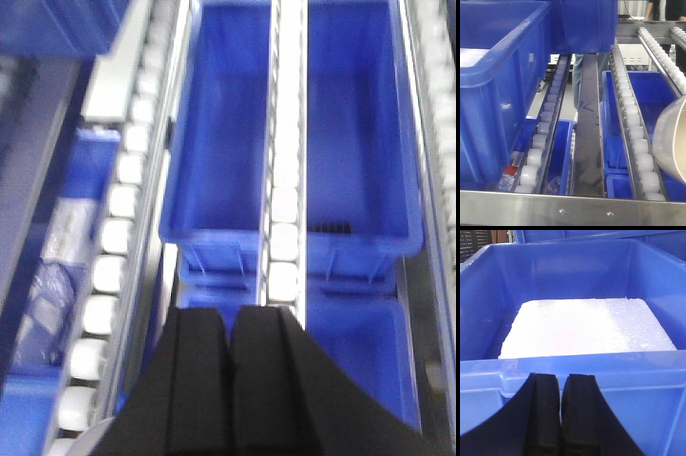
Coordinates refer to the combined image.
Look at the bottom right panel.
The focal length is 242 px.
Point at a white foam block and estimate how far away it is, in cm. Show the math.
Location: (587, 326)
Edges: (510, 329), (659, 322)
Size in pixels = √((659 − 510)² + (329 − 322)²) = 149 px
Actual size ≈ 24.1 cm
Depth = focal length × actual size ÷ size in pixels = 242 × 24.1 ÷ 149 = 39.1 cm
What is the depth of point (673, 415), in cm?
20.5
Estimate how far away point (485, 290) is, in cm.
47.9
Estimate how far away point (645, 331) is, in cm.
37.5
